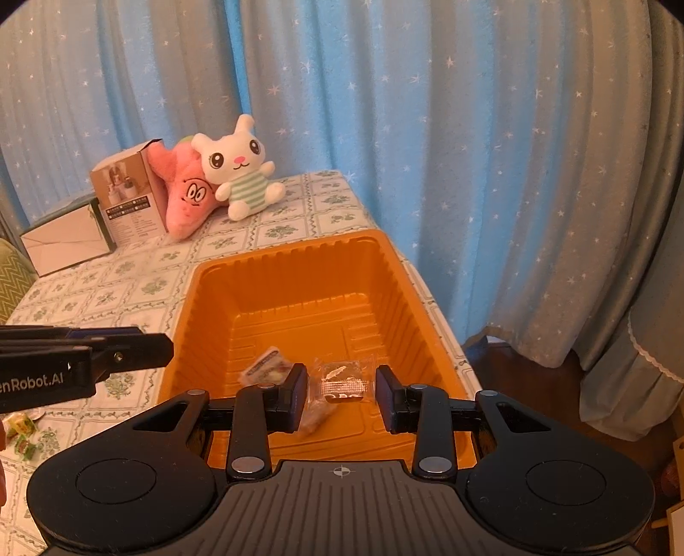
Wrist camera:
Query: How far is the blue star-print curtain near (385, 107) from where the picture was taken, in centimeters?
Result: 66.0 cm
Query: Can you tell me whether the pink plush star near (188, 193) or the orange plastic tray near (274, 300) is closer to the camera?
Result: the orange plastic tray
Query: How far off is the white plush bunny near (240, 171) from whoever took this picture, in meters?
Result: 0.514 m
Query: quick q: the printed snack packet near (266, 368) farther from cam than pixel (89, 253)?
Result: no
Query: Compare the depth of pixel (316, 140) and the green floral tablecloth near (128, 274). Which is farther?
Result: pixel (316, 140)
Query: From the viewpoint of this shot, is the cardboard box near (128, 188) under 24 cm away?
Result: no
